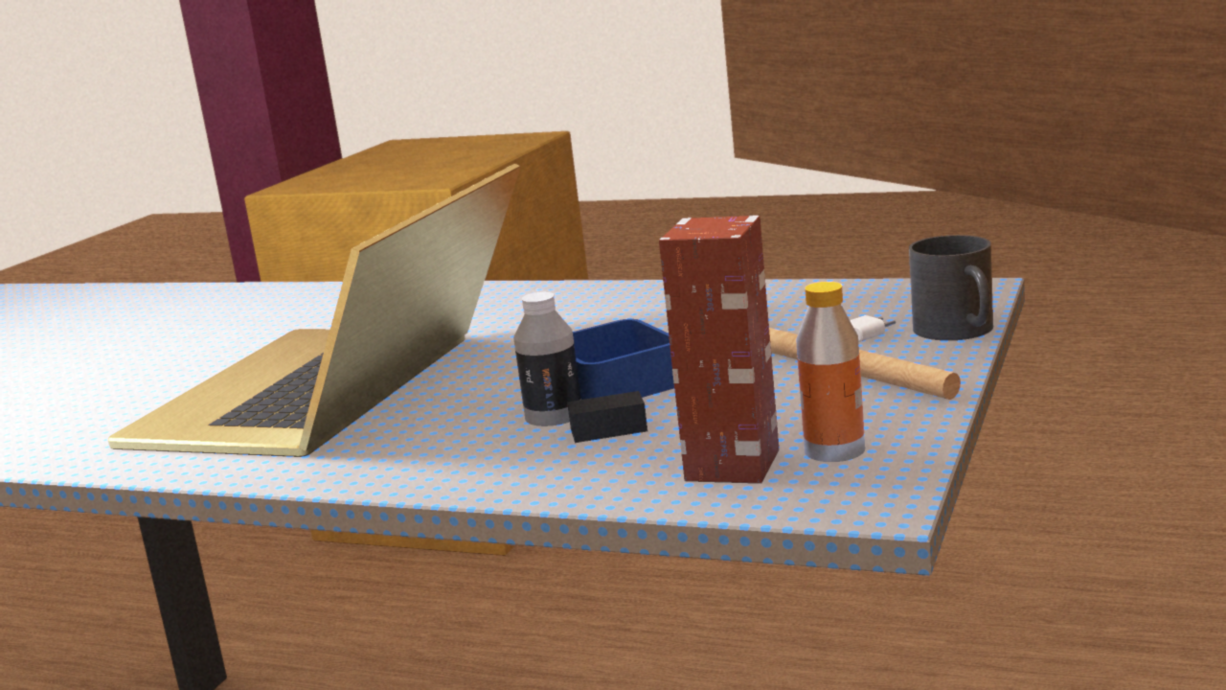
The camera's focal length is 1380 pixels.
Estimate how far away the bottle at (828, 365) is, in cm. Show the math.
Physical span ≈ 15.0 cm
Edge pixels: (823, 281), (835, 461)
Span in the image = √((835 - 823)² + (461 - 281)²) = 180 px
Depth = focal length × physical span / span in the image = 1380 × 15.0 / 180 = 115.0 cm
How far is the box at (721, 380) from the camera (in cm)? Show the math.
Physical span ≈ 21.5 cm
Edge pixels: (708, 217), (730, 482)
Span in the image = √((730 - 708)² + (482 - 217)²) = 266 px
Depth = focal length × physical span / span in the image = 1380 × 21.5 / 266 = 111.5 cm
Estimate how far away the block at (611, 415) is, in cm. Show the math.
Physical span ≈ 6.7 cm
Edge pixels: (570, 422), (644, 411)
Span in the image = √((644 - 570)² + (422 - 411)²) = 75 px
Depth = focal length × physical span / span in the image = 1380 × 6.7 / 75 = 123.3 cm
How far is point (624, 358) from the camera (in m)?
1.320
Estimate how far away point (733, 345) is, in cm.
108.4
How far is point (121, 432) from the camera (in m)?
1.379
